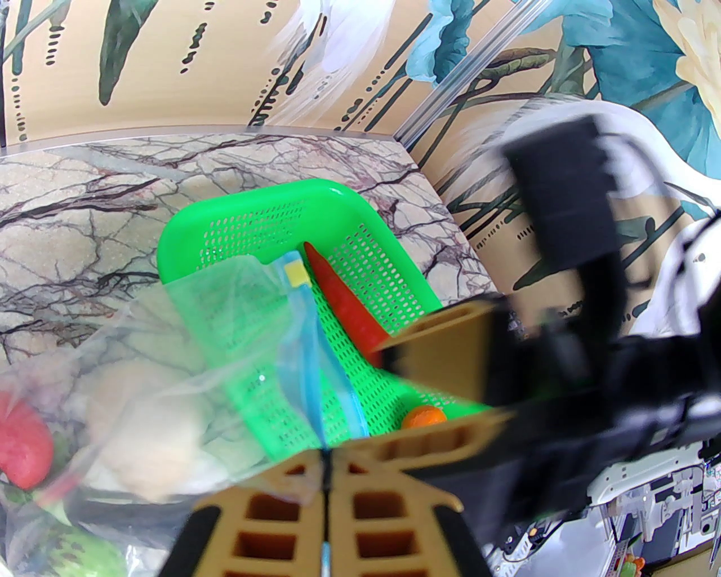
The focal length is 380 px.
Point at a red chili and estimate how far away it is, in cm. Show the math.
Location: (361, 327)
Endpoints: (333, 312), (354, 294)
Size in pixels = sqrt((354 - 333)^2 + (312 - 294)^2) = 28 px
Real size: about 3.2 cm
Depth = focal length * real size / size in pixels = 380 * 3.2 / 28 = 43.4 cm
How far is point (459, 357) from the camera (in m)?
0.175
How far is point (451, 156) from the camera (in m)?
0.796
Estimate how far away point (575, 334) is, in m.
0.123
